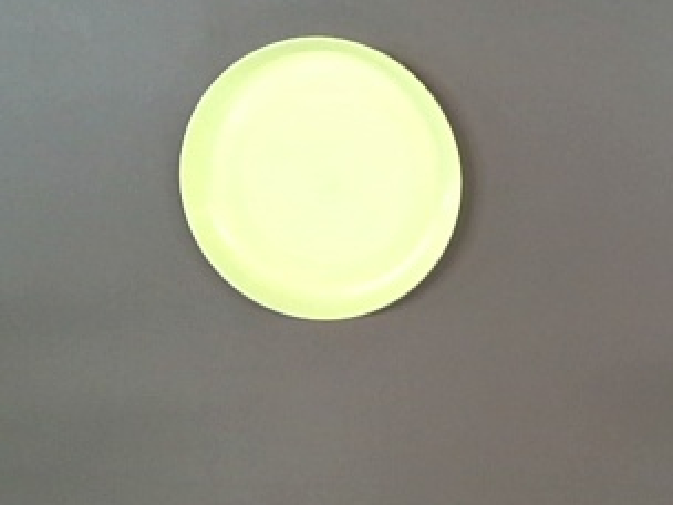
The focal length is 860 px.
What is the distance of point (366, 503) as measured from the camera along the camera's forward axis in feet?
2.047

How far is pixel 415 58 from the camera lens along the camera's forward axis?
0.563 m

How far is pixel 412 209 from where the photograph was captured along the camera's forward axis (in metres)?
0.573

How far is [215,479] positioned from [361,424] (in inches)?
4.59

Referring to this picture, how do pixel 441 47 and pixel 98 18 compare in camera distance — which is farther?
pixel 98 18

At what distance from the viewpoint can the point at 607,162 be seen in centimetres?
55.2

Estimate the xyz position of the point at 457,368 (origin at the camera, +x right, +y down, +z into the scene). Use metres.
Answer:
(0.085, 0.081, 0.594)

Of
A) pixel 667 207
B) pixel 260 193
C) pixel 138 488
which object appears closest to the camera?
pixel 667 207

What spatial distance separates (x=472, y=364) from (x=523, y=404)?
0.046 meters

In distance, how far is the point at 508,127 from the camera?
1.836 ft

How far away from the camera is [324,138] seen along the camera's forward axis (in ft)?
1.894

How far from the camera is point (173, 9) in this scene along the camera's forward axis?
585mm

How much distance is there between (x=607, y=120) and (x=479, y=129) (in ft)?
0.279

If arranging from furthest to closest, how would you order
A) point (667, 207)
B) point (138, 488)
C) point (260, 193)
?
point (138, 488), point (260, 193), point (667, 207)

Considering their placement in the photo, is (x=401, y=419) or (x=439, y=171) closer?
(x=439, y=171)

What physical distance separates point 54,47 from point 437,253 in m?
0.290

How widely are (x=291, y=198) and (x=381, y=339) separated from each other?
0.380ft

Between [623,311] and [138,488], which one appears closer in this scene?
[623,311]

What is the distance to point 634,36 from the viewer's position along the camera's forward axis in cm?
53.5

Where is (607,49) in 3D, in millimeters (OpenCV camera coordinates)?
(176, -132, 539)

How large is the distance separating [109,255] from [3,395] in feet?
0.441

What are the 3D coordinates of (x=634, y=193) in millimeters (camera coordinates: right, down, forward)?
(199, -39, 552)

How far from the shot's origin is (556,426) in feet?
1.931
